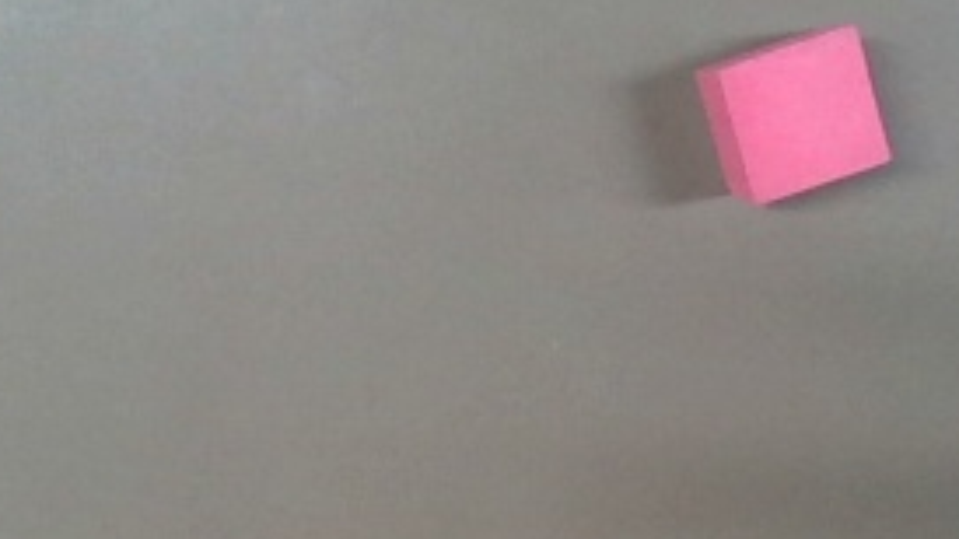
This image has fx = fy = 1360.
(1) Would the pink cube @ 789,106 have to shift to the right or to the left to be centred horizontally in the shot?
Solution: Left
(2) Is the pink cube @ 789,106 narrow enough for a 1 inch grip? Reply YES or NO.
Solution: NO
